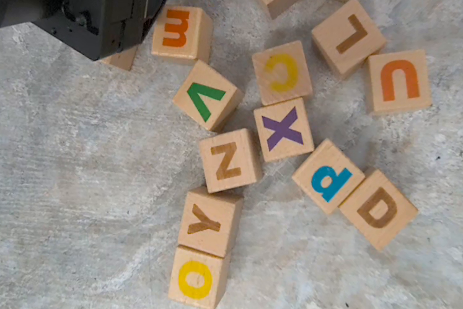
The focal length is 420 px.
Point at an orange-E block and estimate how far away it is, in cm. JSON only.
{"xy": [181, 35], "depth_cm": 25.1}
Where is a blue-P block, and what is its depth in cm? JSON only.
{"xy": [330, 178], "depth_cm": 23.1}
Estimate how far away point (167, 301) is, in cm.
27.5
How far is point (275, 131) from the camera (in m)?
0.238
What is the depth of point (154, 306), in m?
0.276
